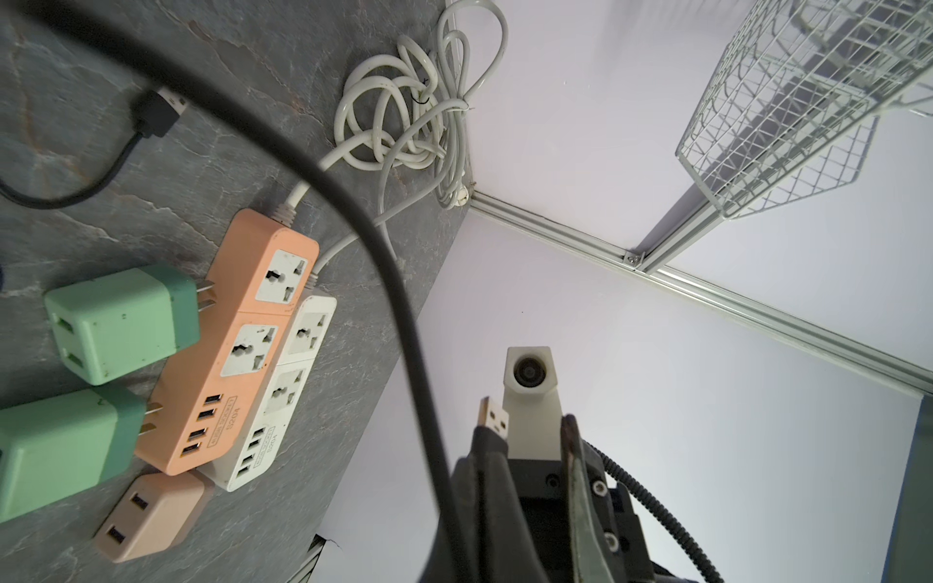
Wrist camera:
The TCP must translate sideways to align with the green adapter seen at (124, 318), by 15.9 cm left.
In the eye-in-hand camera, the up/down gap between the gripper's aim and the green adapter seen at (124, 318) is 0.8 cm up.
